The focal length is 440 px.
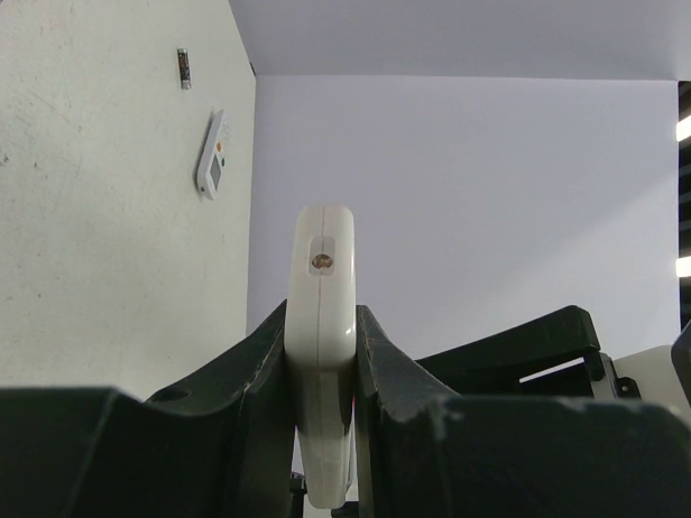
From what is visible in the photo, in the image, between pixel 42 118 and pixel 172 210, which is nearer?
pixel 42 118

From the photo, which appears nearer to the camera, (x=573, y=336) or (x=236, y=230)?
(x=573, y=336)

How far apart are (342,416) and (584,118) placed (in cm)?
104.7

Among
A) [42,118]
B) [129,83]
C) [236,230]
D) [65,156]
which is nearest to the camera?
[42,118]

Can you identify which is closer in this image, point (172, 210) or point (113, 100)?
point (113, 100)

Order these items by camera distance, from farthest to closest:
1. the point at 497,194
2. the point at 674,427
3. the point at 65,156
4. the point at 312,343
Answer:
the point at 497,194 > the point at 65,156 > the point at 312,343 > the point at 674,427

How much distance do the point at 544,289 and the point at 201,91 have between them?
0.735 metres

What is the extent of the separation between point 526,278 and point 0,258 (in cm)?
87.0

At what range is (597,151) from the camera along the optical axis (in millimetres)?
947

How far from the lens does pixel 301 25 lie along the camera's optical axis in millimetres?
814

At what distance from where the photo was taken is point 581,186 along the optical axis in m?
0.935

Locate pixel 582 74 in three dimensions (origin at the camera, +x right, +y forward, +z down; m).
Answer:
(0.516, 0.956, -0.401)

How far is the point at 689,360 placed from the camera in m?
0.178

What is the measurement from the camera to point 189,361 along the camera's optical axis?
53.8 centimetres

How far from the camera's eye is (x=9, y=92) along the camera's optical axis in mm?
243

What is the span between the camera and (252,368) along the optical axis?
8.8 centimetres

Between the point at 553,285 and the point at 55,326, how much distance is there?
34.32 inches

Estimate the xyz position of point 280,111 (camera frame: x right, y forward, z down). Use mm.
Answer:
(-140, 956, -320)

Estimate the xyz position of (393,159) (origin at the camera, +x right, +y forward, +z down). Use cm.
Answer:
(10.1, 93.9, -21.0)

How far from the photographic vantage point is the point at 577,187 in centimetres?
93.4

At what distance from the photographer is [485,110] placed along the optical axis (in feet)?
3.143

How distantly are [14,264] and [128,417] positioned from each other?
27.2 cm

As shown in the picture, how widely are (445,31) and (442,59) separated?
0.088m
